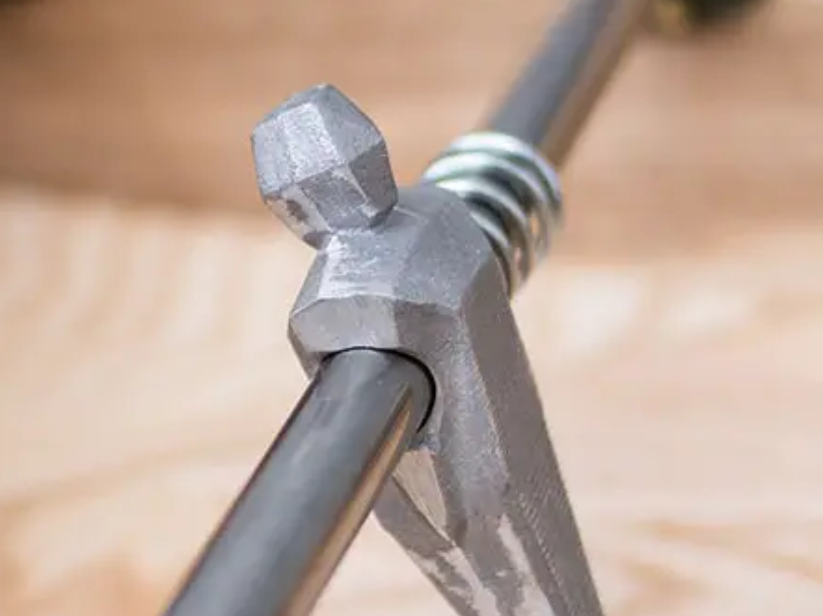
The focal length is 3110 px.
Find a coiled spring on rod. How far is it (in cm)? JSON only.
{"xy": [503, 196], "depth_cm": 48.5}
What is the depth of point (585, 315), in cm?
68.5
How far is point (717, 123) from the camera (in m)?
0.702
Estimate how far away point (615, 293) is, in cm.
69.5
